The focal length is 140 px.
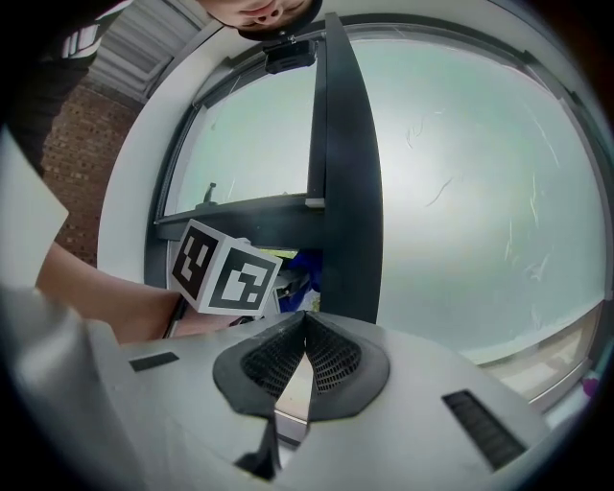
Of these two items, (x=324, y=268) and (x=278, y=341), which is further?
(x=324, y=268)

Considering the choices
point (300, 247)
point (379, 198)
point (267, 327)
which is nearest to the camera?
point (267, 327)

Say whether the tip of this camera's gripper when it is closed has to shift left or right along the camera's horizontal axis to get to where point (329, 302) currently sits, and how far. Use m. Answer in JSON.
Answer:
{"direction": "right", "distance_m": 0.035}

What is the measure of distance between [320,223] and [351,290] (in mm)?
111

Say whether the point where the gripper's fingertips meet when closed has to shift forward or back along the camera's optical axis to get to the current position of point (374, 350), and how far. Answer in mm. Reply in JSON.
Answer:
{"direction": "back", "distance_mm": 51}

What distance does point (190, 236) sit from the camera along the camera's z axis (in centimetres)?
10.3

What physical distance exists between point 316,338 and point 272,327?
0.103 ft

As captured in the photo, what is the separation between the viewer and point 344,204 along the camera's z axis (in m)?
0.169

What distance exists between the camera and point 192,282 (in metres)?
0.088

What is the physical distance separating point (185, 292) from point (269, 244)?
0.584ft

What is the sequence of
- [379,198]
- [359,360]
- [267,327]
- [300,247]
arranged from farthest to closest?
1. [300,247]
2. [379,198]
3. [267,327]
4. [359,360]

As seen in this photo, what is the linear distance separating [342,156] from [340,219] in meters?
0.086

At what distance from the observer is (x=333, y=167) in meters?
0.176

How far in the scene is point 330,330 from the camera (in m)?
0.078

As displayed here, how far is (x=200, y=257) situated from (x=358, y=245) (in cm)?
15.4

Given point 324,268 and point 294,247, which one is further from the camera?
point 294,247

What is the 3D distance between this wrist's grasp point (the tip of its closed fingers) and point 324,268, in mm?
77

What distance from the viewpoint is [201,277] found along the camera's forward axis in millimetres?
86

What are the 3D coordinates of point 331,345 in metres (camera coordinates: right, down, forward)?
(0.014, 0.060, 0.075)

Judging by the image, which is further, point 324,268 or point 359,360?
point 324,268

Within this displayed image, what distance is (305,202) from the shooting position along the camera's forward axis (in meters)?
0.217

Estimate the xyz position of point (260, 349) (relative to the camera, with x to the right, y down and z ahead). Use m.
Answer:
(-0.023, 0.052, 0.060)

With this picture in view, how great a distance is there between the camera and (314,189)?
0.208 metres

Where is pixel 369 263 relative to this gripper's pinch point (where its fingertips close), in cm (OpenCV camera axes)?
(7.8, -3.2, 4.8)

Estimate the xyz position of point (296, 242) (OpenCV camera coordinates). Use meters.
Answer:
(-0.017, -0.004, 0.240)

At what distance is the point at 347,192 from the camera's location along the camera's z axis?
0.168 meters
